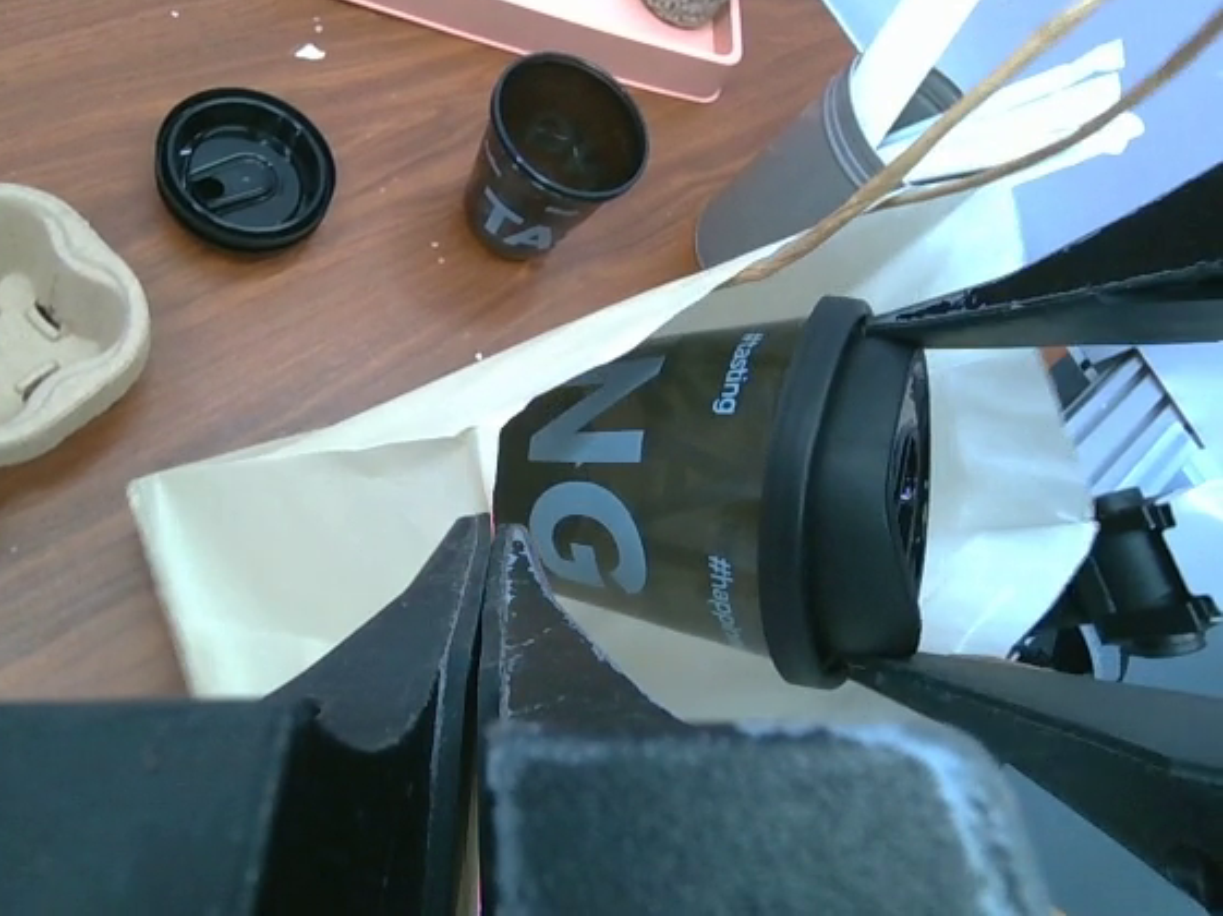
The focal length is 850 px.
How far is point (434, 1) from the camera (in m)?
0.540
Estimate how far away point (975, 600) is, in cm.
25.1
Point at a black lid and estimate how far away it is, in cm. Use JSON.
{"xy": [247, 173], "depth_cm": 45.0}
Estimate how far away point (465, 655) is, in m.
0.089
